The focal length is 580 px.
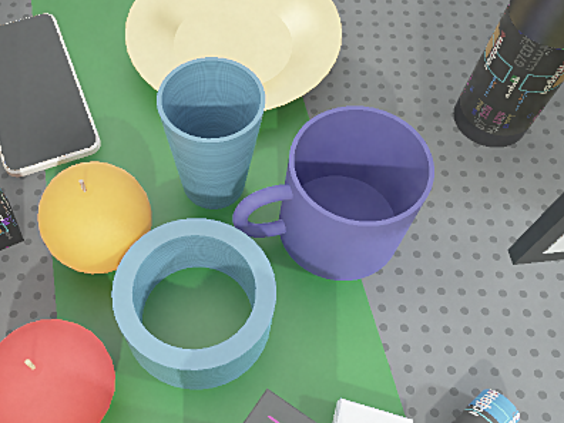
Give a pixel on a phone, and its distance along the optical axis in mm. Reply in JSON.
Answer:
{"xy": [33, 96], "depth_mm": 467}

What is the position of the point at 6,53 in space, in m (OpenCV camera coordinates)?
(-0.233, -0.134, 0.487)

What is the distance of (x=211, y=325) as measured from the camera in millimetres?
390

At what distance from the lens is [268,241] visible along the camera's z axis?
42.7 cm

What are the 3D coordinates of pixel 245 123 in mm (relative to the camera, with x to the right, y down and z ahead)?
(-26, -60, 411)

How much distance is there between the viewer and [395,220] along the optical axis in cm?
35.2

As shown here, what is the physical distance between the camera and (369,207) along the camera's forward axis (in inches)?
17.48

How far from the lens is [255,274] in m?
0.360

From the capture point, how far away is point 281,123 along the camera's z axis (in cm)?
48.2

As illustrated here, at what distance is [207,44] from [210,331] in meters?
0.257

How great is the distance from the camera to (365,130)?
0.408 m

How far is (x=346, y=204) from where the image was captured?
0.444 metres
